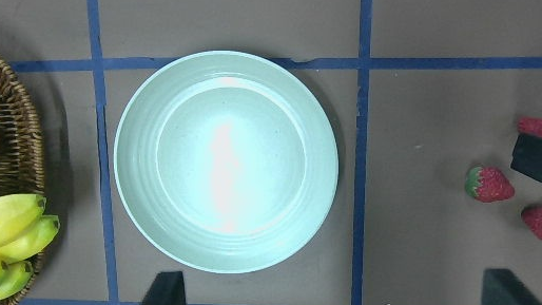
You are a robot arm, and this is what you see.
**Question:** In normalised coordinates running from -1 at the left edge to +1 at the right edge, is the strawberry at (486, 184)'s horizontal coordinate positive or negative?
A: positive
B: negative
**Answer:** A

**Question:** Suppose the strawberry at (486, 184) moved straight down the image without any sideways drift. Would it end up in the right half of the frame?
A: no
B: yes
**Answer:** B

